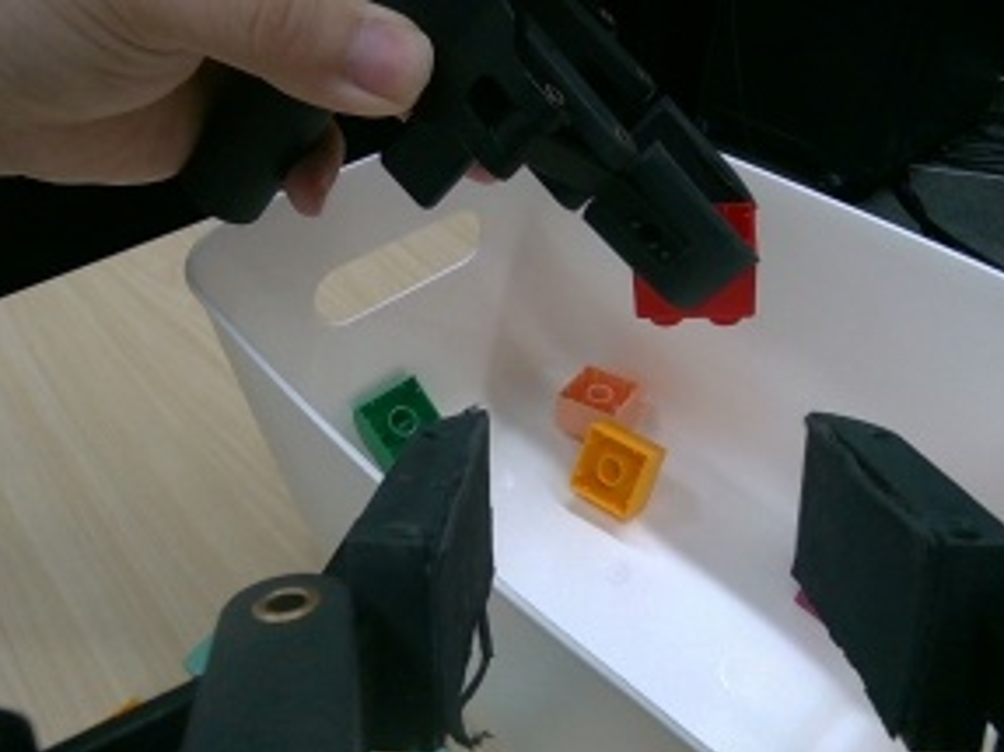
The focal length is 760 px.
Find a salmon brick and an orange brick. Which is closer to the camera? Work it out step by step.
Salmon brick: at (596, 396), depth: about 36.8 cm
Orange brick: at (620, 470), depth: about 33.3 cm
Comparison: 33.3 < 36.8
Answer: orange brick
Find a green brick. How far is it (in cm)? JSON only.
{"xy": [397, 417], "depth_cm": 33.7}
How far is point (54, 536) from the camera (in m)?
0.340
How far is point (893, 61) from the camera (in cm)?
152.2
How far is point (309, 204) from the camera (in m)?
0.213
